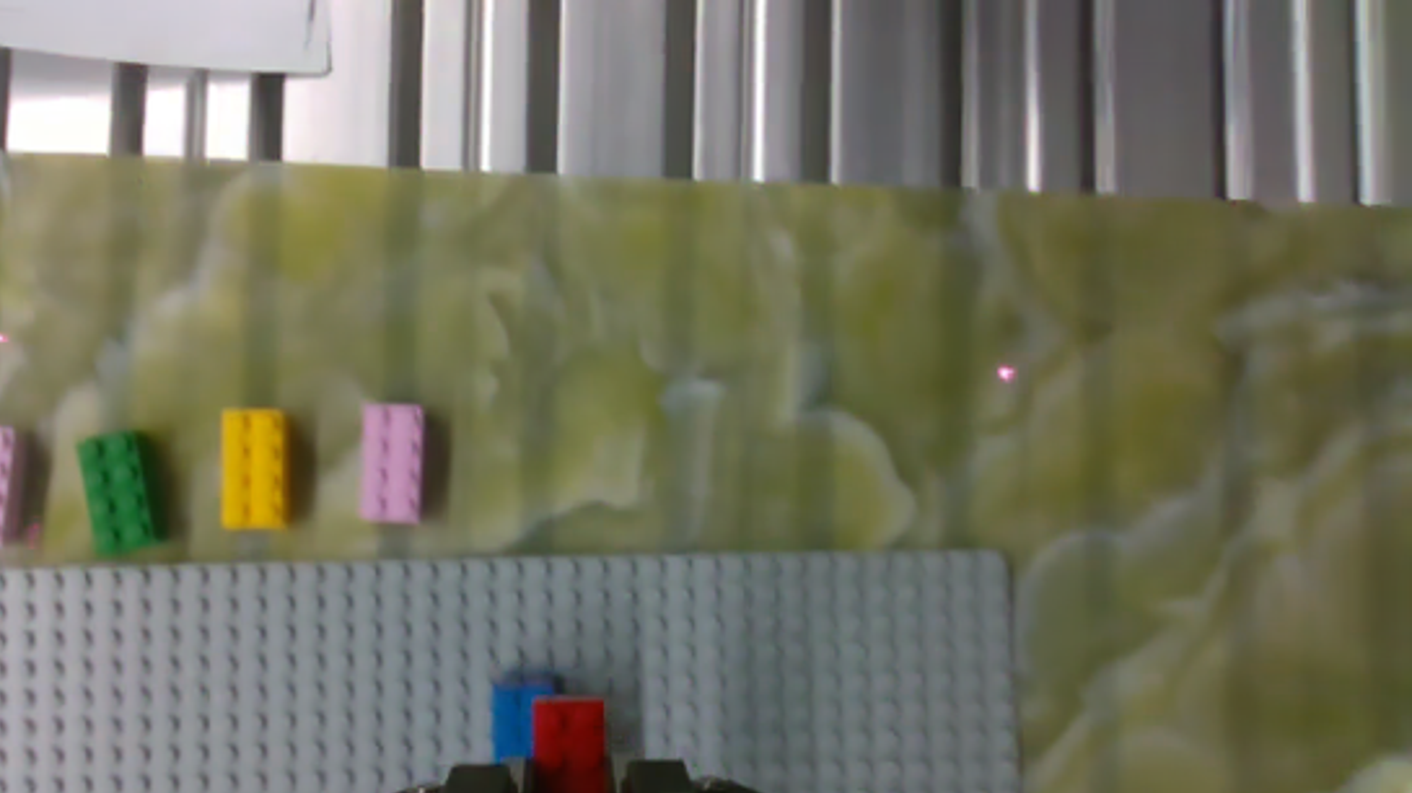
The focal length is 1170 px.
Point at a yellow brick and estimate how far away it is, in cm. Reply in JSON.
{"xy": [252, 426], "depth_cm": 32.0}
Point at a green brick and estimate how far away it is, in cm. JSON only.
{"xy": [112, 457], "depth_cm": 32.0}
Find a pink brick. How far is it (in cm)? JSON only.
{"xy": [389, 493], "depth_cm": 32.1}
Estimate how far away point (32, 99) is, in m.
0.338
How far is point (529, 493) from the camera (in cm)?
32.9
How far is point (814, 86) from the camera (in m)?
0.340
